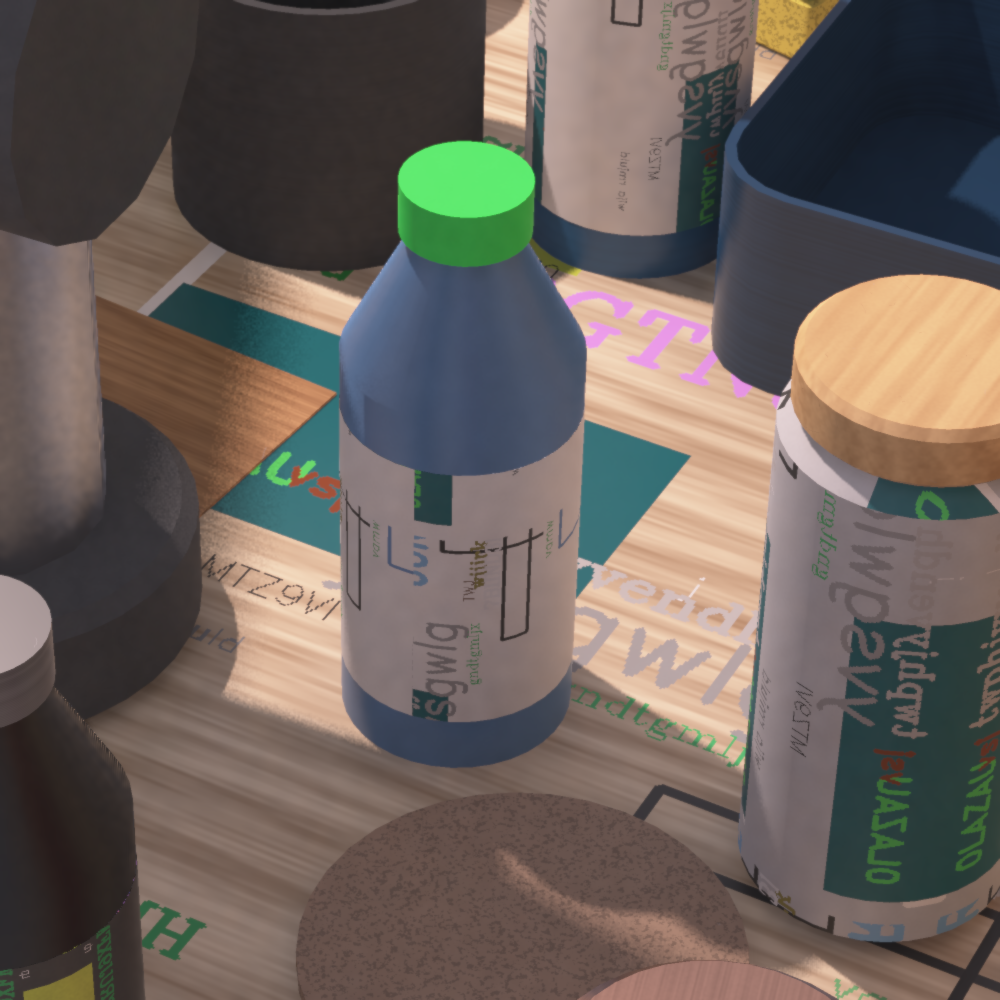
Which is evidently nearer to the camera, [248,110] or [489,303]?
[489,303]

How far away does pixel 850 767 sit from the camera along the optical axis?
30.02 inches

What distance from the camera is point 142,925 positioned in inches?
31.51

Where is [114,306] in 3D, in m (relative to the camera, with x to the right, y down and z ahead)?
(-0.108, -0.054, 0.985)

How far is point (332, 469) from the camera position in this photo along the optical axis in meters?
0.932

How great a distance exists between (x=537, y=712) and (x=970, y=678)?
0.134 m

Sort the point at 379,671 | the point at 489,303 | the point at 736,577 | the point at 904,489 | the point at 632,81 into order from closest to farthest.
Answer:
1. the point at 904,489
2. the point at 489,303
3. the point at 379,671
4. the point at 736,577
5. the point at 632,81

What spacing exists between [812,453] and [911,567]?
3.1 cm

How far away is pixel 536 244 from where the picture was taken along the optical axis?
1015 mm

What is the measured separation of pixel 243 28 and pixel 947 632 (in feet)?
1.041

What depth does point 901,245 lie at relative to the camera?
91.3 cm

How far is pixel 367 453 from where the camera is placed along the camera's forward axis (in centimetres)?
79.5

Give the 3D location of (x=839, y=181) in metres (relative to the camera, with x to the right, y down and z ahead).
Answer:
(0.101, -0.094, 1.039)

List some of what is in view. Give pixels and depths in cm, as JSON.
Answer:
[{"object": "bottle", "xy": [460, 473], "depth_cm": 78.6}]

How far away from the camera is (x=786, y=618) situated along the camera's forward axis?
753 mm

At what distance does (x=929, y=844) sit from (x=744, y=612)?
5.07 inches

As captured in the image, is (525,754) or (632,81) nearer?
(525,754)

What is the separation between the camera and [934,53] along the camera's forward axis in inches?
41.50
